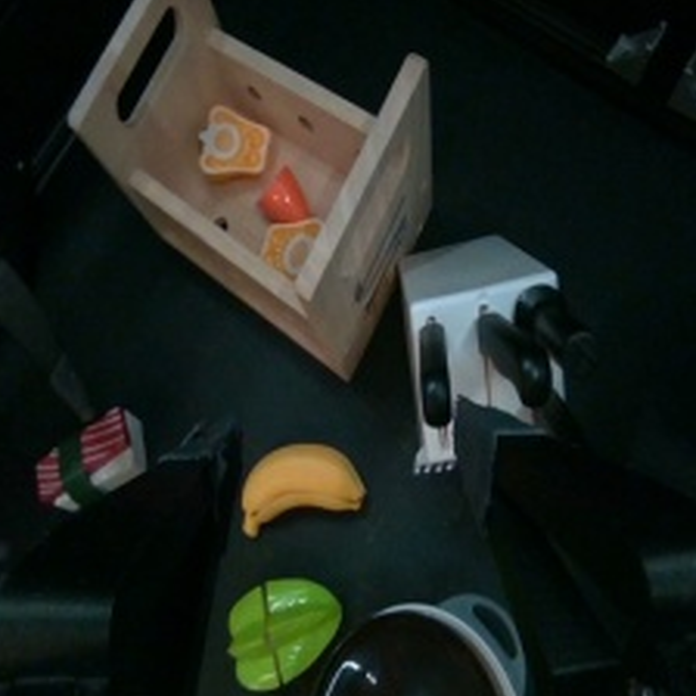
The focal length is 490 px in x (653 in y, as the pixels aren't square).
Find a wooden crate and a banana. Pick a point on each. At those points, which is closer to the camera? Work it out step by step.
Wooden crate: at (318, 172), depth ~ 40.2 cm
Banana: at (306, 483), depth ~ 33.5 cm
Comparison: 33.5 < 40.2
Closer to the camera: banana
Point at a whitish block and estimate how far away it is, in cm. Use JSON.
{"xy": [476, 296], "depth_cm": 24.3}
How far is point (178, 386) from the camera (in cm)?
40.5
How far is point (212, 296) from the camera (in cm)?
41.7
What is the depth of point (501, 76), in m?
0.40
